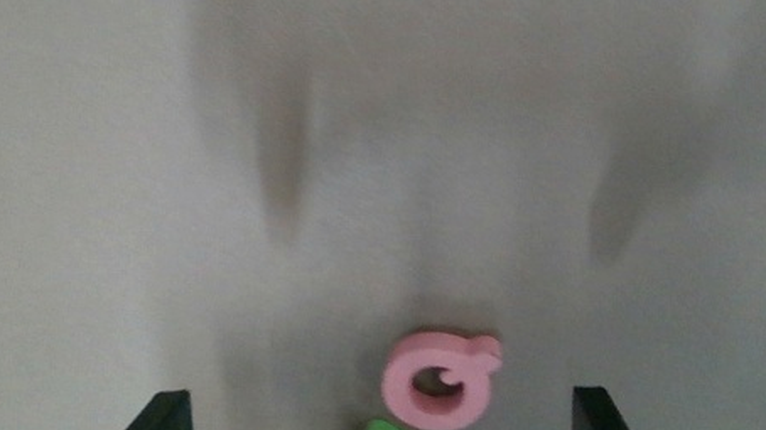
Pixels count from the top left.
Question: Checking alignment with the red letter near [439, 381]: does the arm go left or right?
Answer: The answer is right.

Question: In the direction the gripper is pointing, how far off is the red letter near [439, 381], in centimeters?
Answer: 4.6 cm ahead.

